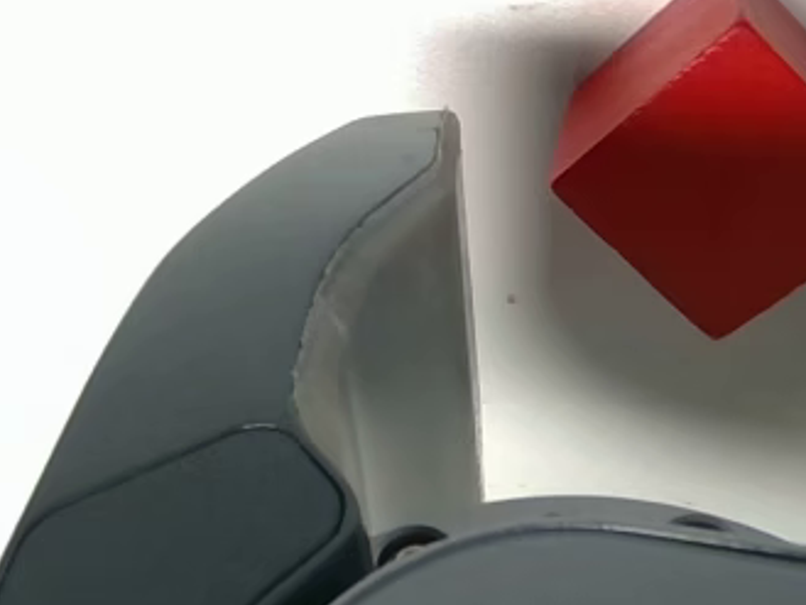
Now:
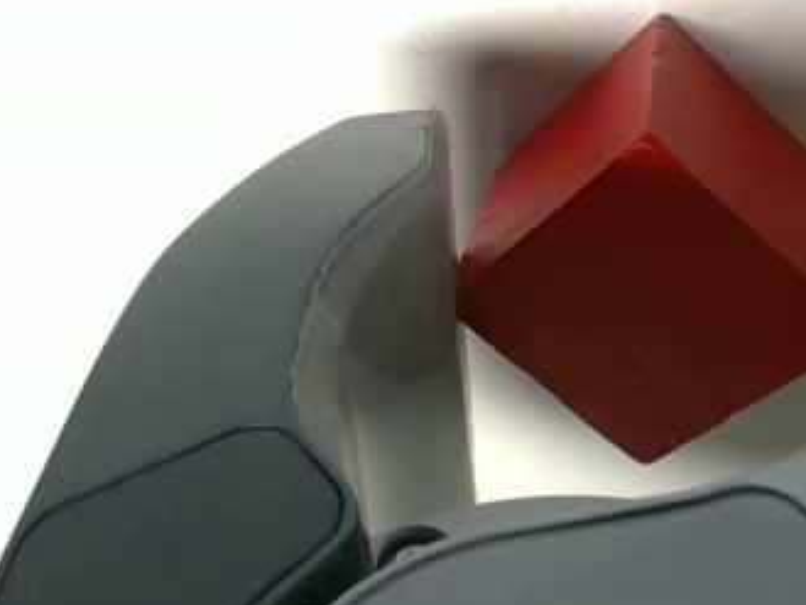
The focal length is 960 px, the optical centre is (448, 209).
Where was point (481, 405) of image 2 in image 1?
[535, 352]
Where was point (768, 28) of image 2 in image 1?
out of view
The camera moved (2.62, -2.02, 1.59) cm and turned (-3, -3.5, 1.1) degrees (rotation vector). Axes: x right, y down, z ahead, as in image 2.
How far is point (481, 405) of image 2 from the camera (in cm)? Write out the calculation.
Same point in image 1: (535, 352)
Lens distortion: small
Without the rotation = (535, 352) rotated by (3, 3.5, -1.1) degrees = (596, 300)
Disparity in x = 596 - 481 = 115 px
Pixels from centre = 596 - 448 = 148 px
Depth = (focal length * move right - pixels from centre * move ahead) / disparity = (960 * 2.62 - 148 * 1.59) / 115 = (2515.2 - 235.32) / 115 = 2279.88 / 115 = 19.8 cm
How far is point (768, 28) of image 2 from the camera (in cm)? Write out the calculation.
Same point in image 1: out of view, so can't triangulate
Depth by eye ~ 14.2 cm
